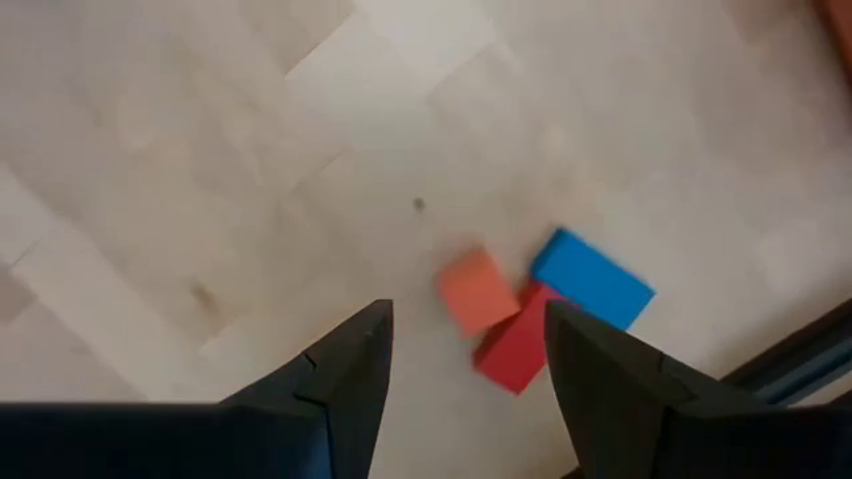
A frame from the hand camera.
Prompt: Suppose the image is mirrored across its horizontal midline. Is the blue block seen at (594, 278) then left or right of centre? Format: JSON
Response: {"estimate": "right"}

Prompt: If this photo were printed on thin paper and viewed from the back against a light, which side would the blue block seen at (594, 278) be on, left or right? Format: JSON
Response: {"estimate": "left"}

